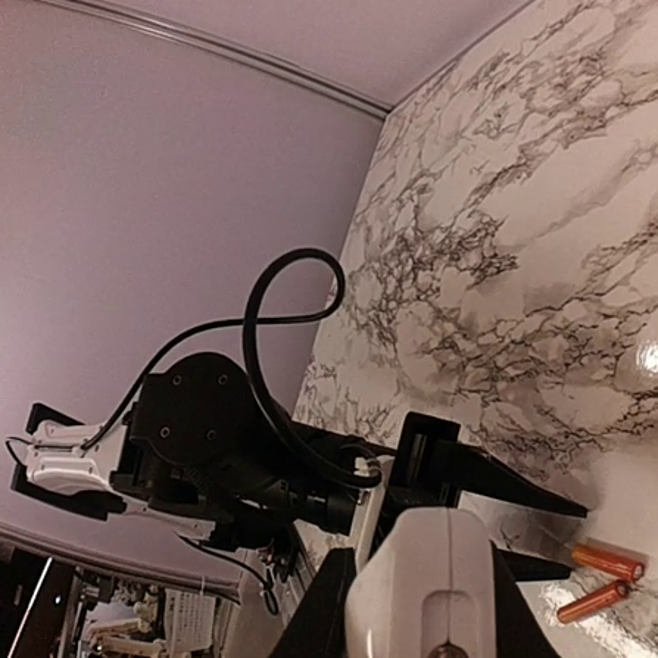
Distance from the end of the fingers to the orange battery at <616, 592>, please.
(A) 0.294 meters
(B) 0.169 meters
(B)

